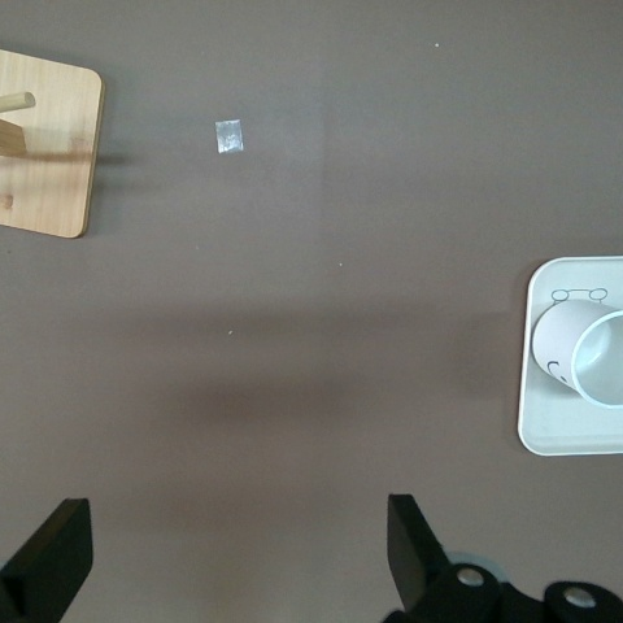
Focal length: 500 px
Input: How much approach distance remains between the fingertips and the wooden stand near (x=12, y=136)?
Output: 31.0 centimetres
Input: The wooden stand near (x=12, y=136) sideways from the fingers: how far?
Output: left: 23.0 centimetres
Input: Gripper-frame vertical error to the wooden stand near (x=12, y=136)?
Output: up: 20.1 centimetres
